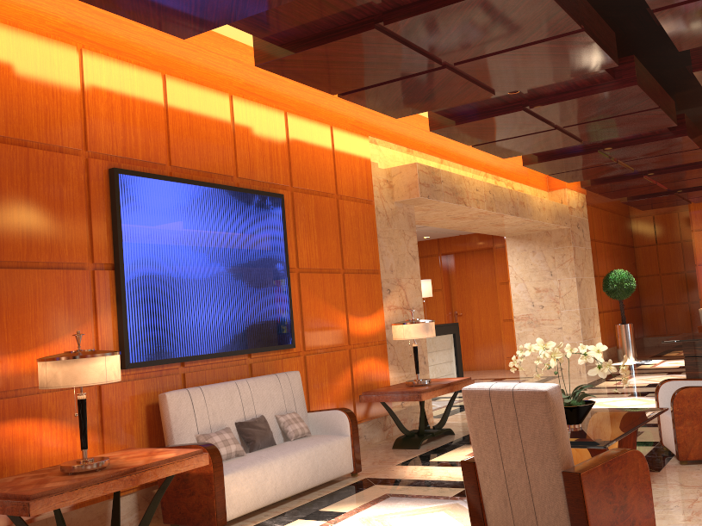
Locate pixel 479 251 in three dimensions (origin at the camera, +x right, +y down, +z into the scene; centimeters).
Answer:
(288, -25, 1705)

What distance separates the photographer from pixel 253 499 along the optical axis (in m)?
5.40

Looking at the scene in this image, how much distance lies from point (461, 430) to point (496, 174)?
16.7 ft

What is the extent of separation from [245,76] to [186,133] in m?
1.08

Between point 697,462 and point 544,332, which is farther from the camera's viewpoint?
point 544,332

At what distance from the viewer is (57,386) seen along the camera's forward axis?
4.29 m

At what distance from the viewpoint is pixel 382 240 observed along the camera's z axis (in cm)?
894

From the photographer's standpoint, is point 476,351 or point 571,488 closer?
point 571,488

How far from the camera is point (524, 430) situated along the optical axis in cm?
357

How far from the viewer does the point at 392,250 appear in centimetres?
911

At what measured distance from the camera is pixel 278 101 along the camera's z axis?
749cm

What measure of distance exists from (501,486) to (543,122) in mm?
5294

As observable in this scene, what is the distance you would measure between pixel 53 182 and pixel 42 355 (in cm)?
115

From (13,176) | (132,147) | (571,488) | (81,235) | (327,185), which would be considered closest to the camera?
(571,488)

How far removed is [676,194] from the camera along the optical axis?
15062 millimetres

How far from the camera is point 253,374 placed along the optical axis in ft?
21.9

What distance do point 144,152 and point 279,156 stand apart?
171cm

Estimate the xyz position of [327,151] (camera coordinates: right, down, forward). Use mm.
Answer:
(-244, -1175, 8075)

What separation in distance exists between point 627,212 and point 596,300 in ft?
19.2

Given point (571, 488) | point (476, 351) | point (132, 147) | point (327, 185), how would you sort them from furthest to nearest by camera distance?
1. point (476, 351)
2. point (327, 185)
3. point (132, 147)
4. point (571, 488)

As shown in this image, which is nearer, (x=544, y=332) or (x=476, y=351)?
(x=544, y=332)

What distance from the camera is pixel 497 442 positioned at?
3713mm

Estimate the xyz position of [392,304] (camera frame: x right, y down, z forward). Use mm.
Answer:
(488, 485, 8958)
